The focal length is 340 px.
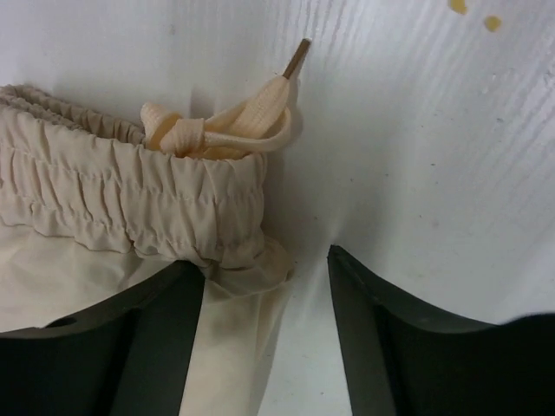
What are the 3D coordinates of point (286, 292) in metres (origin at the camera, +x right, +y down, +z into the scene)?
(0.004, 0.041, 0.173)

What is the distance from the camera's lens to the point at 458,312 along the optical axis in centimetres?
14.6

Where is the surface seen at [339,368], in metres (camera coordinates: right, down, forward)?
(0.034, 0.089, 0.191)

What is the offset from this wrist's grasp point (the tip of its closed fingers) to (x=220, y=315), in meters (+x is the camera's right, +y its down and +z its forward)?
(-0.020, 0.027, 0.001)

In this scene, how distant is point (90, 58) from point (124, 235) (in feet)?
0.265

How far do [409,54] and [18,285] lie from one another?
0.563ft

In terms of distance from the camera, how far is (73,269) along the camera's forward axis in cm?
13.0

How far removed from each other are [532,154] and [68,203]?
15.8 cm

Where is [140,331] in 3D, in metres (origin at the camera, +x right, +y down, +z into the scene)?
(-0.032, 0.028, 0.079)

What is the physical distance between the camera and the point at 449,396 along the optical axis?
51mm

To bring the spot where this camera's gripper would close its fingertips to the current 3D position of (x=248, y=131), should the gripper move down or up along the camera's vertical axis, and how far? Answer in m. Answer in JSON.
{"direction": "up", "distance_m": 0.048}

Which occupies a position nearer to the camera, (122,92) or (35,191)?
(35,191)

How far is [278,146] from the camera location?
127 millimetres

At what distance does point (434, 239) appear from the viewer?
0.133 m

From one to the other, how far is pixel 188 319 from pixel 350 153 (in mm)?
83

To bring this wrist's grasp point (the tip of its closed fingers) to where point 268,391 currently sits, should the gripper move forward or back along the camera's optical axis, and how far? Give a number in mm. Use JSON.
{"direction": "forward", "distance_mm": 77}

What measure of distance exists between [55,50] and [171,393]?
0.149 meters

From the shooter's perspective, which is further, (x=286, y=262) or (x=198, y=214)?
(x=286, y=262)

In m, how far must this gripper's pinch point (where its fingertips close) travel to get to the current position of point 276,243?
0.009

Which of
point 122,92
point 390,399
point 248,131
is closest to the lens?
point 390,399

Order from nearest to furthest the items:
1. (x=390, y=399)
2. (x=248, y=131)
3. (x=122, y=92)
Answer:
(x=390, y=399) < (x=248, y=131) < (x=122, y=92)

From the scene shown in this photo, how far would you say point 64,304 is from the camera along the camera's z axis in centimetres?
13.6

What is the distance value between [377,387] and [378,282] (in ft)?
0.099

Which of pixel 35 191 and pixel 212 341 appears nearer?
pixel 35 191

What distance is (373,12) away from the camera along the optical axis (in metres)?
0.103

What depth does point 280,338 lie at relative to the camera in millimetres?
194

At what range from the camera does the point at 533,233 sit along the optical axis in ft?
0.391
